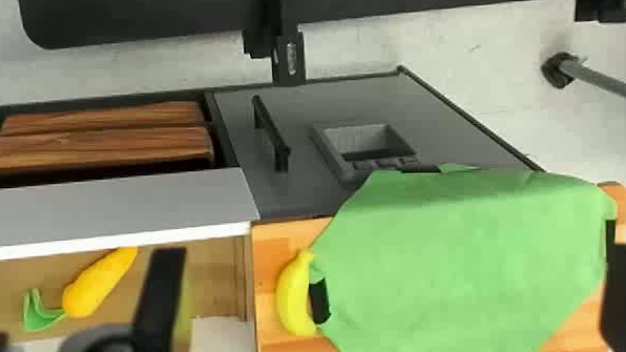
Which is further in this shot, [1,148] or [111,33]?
[1,148]

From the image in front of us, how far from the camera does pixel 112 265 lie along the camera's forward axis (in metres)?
0.814

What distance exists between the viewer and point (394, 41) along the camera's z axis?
1.347 metres

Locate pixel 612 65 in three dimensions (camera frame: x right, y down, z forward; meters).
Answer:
(0.562, -0.207, 1.489)

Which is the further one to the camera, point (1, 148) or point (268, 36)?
point (1, 148)

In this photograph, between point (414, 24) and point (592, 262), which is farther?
point (414, 24)

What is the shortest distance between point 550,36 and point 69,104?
33.76 inches

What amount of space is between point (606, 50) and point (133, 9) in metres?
1.185

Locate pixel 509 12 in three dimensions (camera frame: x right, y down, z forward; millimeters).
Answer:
(344, -288, 1381)

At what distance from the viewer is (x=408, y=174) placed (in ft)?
2.819

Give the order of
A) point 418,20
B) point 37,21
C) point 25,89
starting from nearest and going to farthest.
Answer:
point 37,21 → point 25,89 → point 418,20

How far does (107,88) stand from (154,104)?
0.098 m

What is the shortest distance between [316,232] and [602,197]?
1.004ft

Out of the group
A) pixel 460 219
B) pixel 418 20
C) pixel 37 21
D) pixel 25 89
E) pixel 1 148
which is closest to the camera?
pixel 37 21

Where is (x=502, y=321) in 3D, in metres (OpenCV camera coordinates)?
(0.207, 0.159, 0.856)

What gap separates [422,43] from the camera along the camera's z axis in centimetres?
136.4

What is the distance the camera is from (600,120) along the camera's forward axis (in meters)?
1.538

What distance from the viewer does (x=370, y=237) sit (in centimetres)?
77.7

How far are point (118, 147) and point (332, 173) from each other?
1.008ft

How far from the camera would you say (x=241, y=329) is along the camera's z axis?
84.7cm

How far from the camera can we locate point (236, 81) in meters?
1.303

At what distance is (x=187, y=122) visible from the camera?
3.685 ft

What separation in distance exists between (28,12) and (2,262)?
39.5 cm
